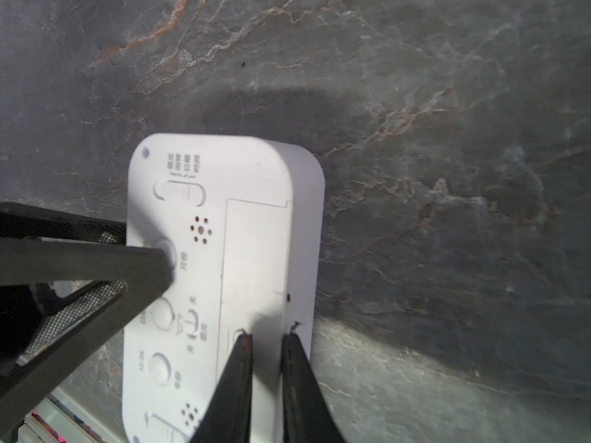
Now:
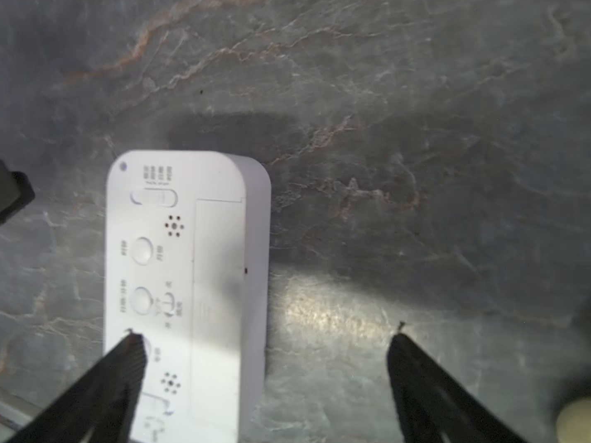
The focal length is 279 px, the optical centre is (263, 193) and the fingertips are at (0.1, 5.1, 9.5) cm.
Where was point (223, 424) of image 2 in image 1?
out of view
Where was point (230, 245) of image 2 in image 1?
[269, 261]
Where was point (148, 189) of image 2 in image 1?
[171, 182]
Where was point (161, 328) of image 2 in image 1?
[183, 351]
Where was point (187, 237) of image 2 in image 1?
[215, 245]
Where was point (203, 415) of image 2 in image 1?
out of view
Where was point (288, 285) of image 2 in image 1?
[340, 310]
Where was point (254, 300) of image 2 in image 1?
[296, 331]
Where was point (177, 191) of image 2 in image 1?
[206, 187]
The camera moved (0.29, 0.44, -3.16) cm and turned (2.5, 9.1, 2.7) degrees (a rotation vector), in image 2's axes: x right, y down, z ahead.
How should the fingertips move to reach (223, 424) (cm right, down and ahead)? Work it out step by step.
In image 1: out of view, so can't triangulate
Depth ≈ 12.4 cm
Right of the camera ≈ -1.8 cm
Down from the camera ≈ 9.6 cm
Offset = (right, down, depth) - fingertips = (-1.8, 9.6, 12.4) - (0.1, 5.1, 9.5) = (-1.9, 4.5, 2.9) cm
Would the fingertips close on that exact spot? no
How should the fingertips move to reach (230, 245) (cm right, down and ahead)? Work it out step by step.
In image 1: (269, 261)
Lens distortion: small
Without the rotation = (269, 261) rotated by (-2.5, -9.1, -2.7) degrees = (228, 275)
Parallax in y = 275 - 245 = 30 px
Pixels from centre = 275 - 193 = 82 px
Depth = (focal length * move down - pixels from centre * move ahead) / parallax = (279 * 0.44 - 82 * (-3.16)) / 30 = (122.76 - (-259.12)) / 30 = 381.88 / 30 = 12.7 cm
Right of the camera ≈ -1.5 cm
Down from the camera ≈ 2.2 cm
Offset = (right, down, depth) - fingertips = (-1.5, 2.2, 12.7) - (0.1, 5.1, 9.5) = (-1.6, -2.9, 3.2) cm
Would the fingertips close on that exact spot? no
